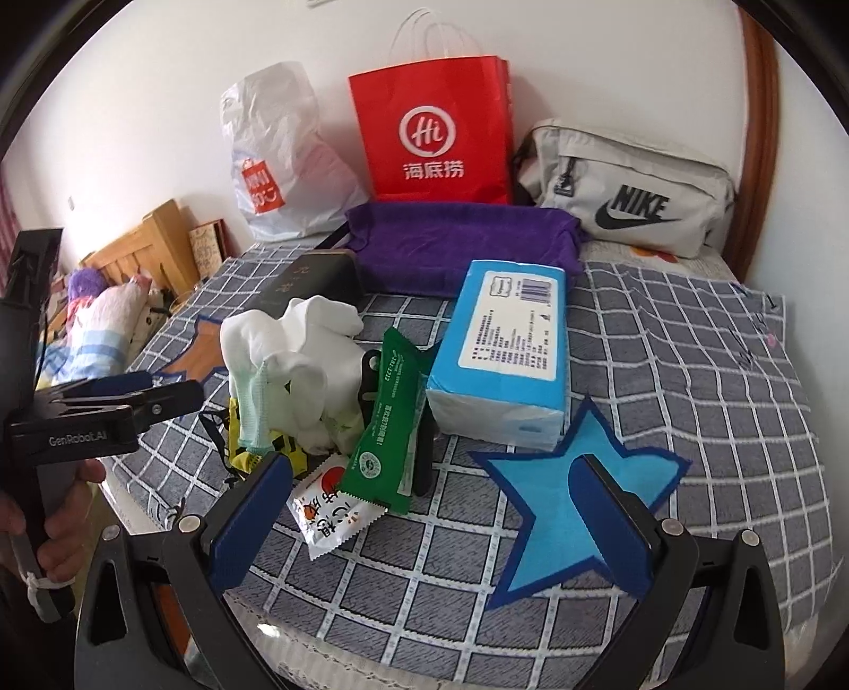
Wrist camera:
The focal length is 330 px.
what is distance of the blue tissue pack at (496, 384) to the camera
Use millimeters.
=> Its depth is about 197 mm.
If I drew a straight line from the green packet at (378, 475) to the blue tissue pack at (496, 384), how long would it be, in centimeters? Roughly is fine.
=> Around 9 cm.
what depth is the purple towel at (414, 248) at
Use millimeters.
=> Maybe 437 mm.
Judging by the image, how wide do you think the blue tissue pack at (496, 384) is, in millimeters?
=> Something like 86 mm.
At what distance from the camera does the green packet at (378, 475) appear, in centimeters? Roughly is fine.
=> About 19 cm.
